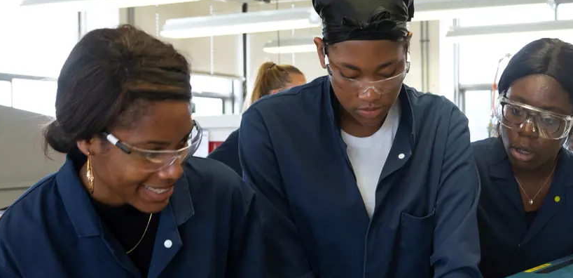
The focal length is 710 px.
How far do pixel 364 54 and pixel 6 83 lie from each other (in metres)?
5.67

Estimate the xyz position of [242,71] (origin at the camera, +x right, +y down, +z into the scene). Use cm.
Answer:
(-57, -86, 921)

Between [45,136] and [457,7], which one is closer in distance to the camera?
[45,136]

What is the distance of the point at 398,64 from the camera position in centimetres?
135

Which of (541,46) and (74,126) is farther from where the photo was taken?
(541,46)

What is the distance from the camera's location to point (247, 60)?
9243mm

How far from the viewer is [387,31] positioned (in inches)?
51.9

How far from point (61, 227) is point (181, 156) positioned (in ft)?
0.79

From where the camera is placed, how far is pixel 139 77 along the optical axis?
3.83 ft

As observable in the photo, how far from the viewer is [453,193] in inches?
55.1

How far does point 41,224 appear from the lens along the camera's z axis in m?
1.18

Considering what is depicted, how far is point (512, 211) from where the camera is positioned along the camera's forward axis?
160 cm

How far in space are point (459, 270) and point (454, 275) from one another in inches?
0.5

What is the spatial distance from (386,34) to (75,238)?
0.66 metres

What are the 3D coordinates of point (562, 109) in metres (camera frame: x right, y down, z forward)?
(0.59, -0.06, 1.54)

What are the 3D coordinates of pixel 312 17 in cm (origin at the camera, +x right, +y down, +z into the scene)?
(18, -85, 507)

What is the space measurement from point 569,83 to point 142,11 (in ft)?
21.5

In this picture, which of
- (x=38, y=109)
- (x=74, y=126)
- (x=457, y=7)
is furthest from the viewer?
(x=38, y=109)

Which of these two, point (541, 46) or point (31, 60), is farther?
point (31, 60)

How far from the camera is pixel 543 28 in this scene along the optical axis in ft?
18.6

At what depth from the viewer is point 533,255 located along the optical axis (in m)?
1.56

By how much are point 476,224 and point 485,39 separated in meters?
5.23

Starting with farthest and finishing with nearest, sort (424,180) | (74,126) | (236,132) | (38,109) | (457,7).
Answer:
1. (38,109)
2. (457,7)
3. (236,132)
4. (424,180)
5. (74,126)
